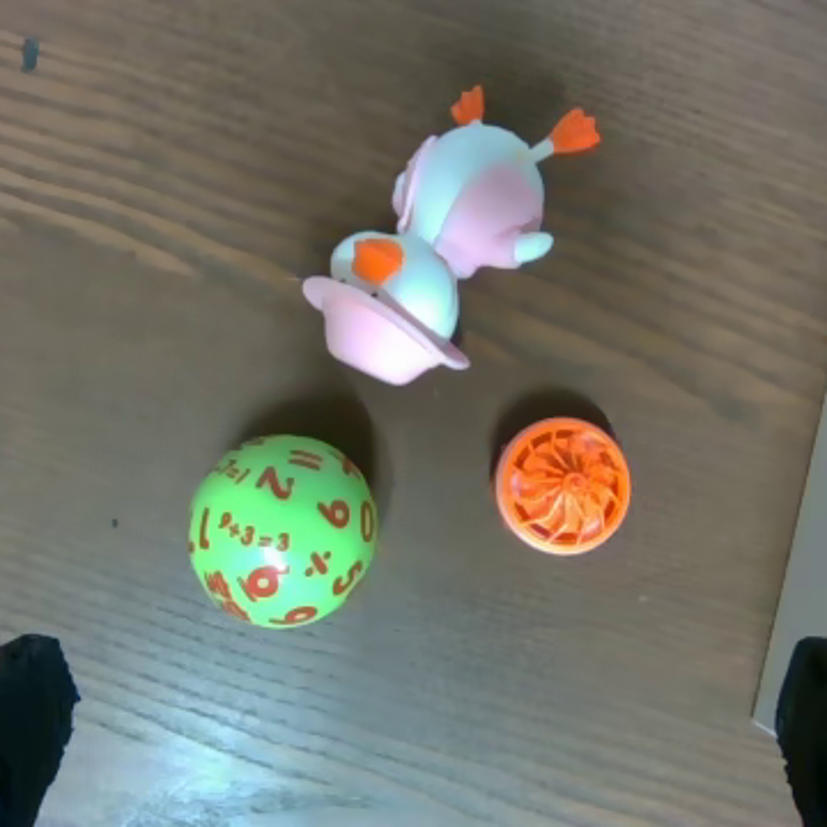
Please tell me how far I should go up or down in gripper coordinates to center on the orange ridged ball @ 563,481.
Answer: The TCP, moving up or down in the gripper's own frame to center on the orange ridged ball @ 563,481, needs to go 7.3 cm down.
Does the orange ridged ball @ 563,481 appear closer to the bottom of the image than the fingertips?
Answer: No.
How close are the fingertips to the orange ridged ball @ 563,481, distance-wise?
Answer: My estimate: 19.2 cm.
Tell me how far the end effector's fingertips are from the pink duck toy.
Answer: It's 19.4 cm.
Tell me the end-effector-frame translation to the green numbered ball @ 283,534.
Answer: You'd move 3.9 cm left, 6.3 cm down and 12.0 cm forward.
